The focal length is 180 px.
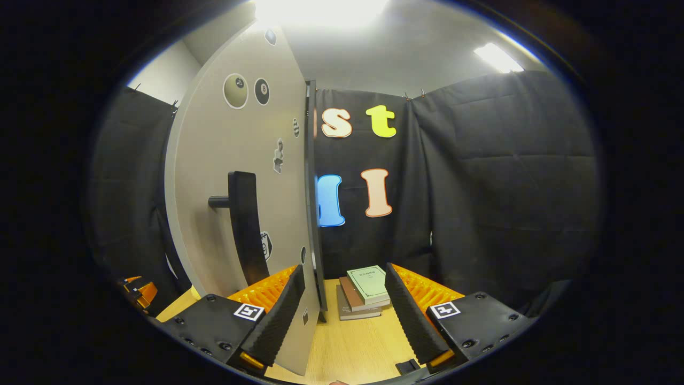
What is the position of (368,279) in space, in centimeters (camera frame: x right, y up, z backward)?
(10.4, -39.1, -62.7)

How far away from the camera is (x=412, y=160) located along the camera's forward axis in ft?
2.890

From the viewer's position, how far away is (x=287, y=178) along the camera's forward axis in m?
0.292

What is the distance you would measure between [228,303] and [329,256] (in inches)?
31.90

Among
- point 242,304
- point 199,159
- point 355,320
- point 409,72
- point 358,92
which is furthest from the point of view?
point 409,72

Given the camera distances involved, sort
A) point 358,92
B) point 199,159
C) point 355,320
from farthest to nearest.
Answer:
point 358,92 → point 355,320 → point 199,159

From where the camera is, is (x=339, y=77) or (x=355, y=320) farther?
(x=339, y=77)

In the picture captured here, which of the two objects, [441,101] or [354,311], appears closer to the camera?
[354,311]

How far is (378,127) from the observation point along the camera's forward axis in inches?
34.69

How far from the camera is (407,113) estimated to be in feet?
3.011

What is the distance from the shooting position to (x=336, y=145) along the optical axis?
826mm

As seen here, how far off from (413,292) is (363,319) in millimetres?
588

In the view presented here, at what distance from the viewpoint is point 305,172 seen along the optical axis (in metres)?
0.392

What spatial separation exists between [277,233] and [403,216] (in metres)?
0.766

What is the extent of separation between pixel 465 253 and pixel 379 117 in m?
0.970

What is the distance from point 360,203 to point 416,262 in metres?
0.525

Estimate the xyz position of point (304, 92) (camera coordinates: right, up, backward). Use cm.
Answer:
(-10.1, 30.6, -35.7)

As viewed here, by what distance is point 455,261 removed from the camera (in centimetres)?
69.7

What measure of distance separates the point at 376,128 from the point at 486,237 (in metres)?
0.869

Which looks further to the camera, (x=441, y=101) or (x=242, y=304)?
(x=441, y=101)

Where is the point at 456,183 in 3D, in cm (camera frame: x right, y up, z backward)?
(56.2, 7.6, -71.4)

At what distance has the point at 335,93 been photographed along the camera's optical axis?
0.841 meters

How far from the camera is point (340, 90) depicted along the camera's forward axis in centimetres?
85.2
